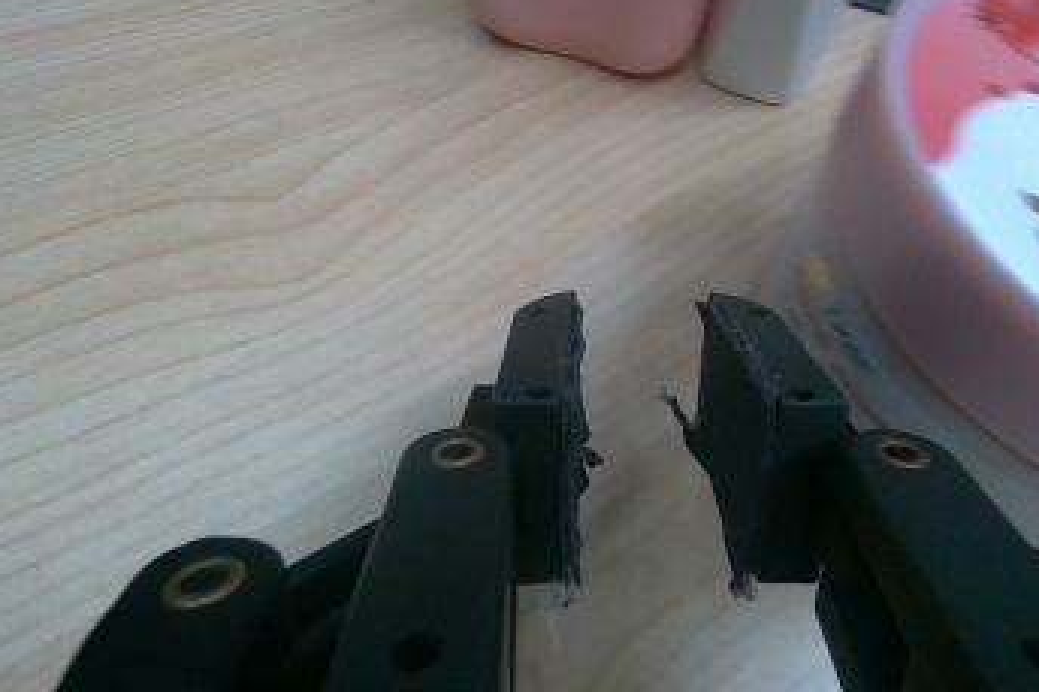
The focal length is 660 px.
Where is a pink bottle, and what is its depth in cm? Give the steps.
Position in the image: (608, 16)
Edges: (481, 19), (702, 19)
Span in pixels = 702 − 481 = 221 px
Actual span ≈ 6.0 cm
Depth = focal length × actual span ÷ span in pixels = 660 × 6.0 ÷ 221 = 17.9 cm
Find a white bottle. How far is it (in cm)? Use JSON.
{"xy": [777, 4], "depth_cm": 15.8}
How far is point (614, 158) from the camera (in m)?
0.171
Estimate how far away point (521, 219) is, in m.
0.159
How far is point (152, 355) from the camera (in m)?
0.133
